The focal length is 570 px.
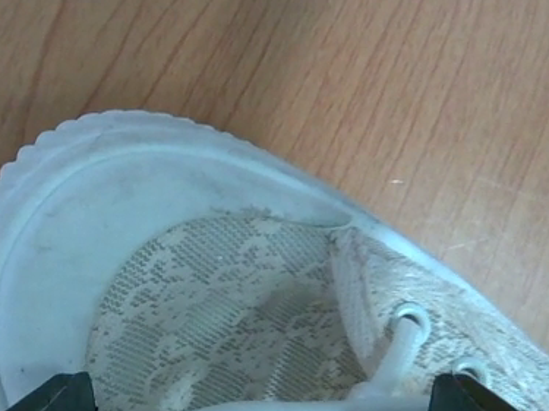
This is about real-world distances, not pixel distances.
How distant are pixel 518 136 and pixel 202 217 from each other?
12.2cm

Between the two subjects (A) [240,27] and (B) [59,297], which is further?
(A) [240,27]

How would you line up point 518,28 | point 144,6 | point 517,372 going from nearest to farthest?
point 517,372 < point 144,6 < point 518,28

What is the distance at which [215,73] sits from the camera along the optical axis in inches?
6.37

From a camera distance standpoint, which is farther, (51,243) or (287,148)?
(287,148)

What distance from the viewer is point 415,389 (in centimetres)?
10.8

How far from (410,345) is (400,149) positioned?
78 millimetres

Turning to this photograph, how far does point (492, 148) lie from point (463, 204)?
2.1 centimetres

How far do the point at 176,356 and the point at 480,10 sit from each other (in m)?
0.146

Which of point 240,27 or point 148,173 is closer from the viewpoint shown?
point 148,173

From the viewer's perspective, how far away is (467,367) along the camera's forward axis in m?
0.115

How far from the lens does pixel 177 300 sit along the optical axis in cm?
10.9

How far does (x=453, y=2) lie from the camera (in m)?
0.183

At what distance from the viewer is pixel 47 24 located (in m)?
0.151

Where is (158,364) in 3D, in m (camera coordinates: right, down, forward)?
(-0.022, 0.030, 0.109)

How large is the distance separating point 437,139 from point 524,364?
0.260ft

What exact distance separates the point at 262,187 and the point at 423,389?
0.049 m

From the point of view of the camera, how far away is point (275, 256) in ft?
0.369

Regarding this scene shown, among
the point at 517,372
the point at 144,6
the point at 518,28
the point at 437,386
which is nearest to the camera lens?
the point at 437,386

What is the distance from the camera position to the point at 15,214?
10.0cm

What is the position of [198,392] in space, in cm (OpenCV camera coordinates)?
(-1.5, 3.7, 11.3)

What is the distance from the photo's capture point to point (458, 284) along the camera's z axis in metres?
0.126

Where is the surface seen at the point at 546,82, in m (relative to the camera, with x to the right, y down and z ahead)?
(0.089, -0.040, 0.189)
